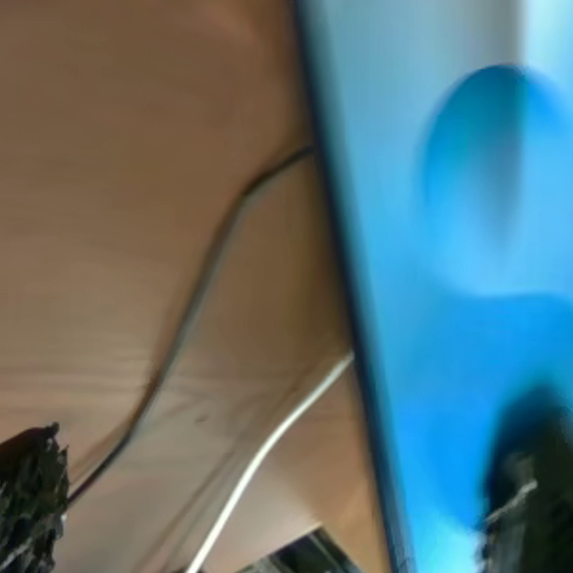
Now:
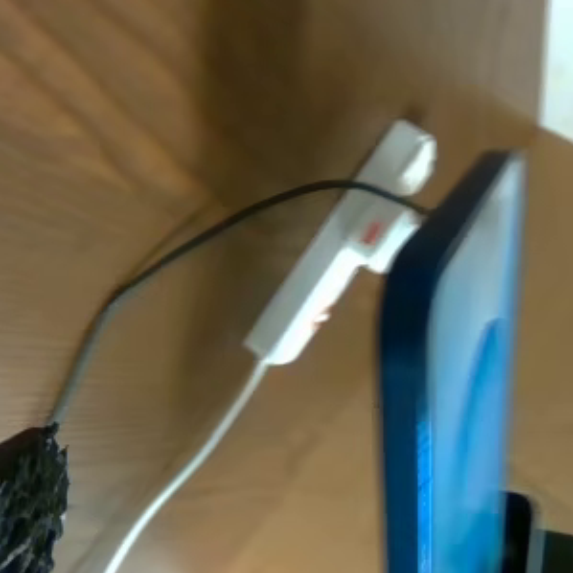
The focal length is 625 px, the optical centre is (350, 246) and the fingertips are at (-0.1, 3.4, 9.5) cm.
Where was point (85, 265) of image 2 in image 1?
[222, 145]
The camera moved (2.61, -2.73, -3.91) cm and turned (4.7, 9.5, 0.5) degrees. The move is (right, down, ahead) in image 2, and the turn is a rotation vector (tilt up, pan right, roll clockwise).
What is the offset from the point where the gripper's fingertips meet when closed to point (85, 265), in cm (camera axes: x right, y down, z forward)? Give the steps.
Match in image 1: (222, 145)
Lens distortion: small
With the camera's turn undone = (222, 145) rotated by (-4.7, -9.5, -0.5) degrees = (110, 195)
Shift in y = 195 - 265 = -70 px
Pixels from centre = 195 - 246 = -51 px
Depth = (focal length * move down - pixels from centre * move ahead) / shift = (625 * (-2.73) - (-51) * (-3.91)) / (-70) = (-1706.25 - 199.41) / (-70) = -1905.66 / (-70) = 27.2 cm
Right of the camera = (x - centre x) * depth / focal length = (85 - 350) * 27.2 / 625 = -11.5 cm
Down from the camera = (y - centre y) * depth / focal length = (265 - 246) * 27.2 / 625 = 0.8 cm
Offset = (right, down, depth) - fingertips = (-11.5, 0.8, 27.2) - (-0.1, 3.4, 9.5) = (-11.4, -2.6, 17.7) cm
Would closing now pinch that exact spot? no
